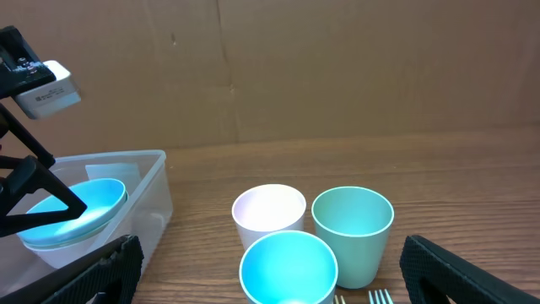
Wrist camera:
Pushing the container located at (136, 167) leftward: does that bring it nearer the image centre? no
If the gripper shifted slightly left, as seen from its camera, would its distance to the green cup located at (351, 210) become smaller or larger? larger
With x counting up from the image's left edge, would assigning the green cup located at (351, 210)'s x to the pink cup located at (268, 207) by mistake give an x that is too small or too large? too large
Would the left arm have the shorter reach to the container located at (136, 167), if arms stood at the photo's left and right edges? yes
